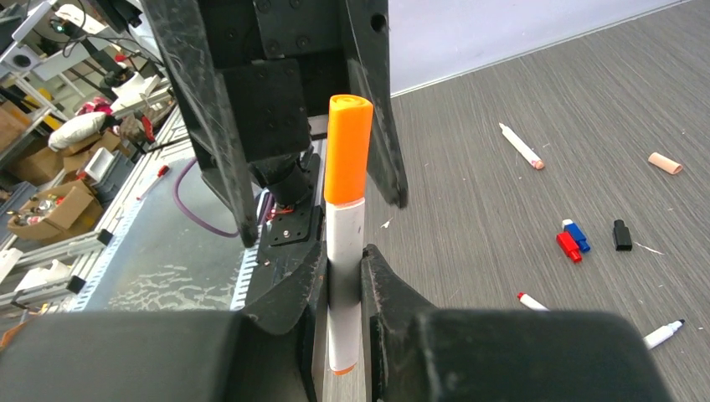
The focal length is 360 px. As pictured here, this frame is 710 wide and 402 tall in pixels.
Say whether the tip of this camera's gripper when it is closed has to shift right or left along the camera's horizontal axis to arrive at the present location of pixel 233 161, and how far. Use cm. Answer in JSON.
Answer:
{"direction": "left", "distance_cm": 3.9}

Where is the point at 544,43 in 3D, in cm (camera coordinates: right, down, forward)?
(35.3, -29.5, 65.2)

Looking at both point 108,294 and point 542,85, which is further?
point 108,294

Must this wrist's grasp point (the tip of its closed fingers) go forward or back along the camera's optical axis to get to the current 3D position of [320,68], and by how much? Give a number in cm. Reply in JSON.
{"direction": "forward", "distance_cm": 3.8}

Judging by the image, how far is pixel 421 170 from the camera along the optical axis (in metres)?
0.560

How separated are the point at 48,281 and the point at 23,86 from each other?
13.923 ft

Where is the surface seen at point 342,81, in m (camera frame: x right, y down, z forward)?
(-0.004, -0.066, 0.194)

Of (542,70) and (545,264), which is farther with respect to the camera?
(542,70)

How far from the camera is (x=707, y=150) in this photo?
40.4 cm

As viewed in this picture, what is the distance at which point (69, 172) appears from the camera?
122.23 inches

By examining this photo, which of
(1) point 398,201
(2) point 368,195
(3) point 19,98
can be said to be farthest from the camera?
(3) point 19,98

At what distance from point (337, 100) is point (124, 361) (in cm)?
8.2

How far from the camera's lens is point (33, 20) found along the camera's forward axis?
55.4cm

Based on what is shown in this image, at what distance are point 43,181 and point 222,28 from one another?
14.301 feet

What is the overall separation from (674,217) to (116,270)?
85.6cm

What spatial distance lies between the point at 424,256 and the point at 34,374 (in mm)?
445

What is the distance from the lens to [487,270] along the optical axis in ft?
1.349

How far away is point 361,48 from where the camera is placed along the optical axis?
0.149 meters

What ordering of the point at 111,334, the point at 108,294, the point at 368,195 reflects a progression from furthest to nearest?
the point at 108,294, the point at 368,195, the point at 111,334

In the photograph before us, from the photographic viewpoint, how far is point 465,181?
510mm

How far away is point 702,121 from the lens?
429mm

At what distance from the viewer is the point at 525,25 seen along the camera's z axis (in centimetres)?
68.7

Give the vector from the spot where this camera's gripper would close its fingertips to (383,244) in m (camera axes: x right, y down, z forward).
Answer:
(0.047, 0.036, 0.344)

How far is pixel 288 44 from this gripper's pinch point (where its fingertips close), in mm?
101

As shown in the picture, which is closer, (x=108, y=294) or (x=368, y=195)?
(x=368, y=195)

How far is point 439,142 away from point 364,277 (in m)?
0.512

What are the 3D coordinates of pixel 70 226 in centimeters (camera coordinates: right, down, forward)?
(-196.0, 14.8, 251.0)
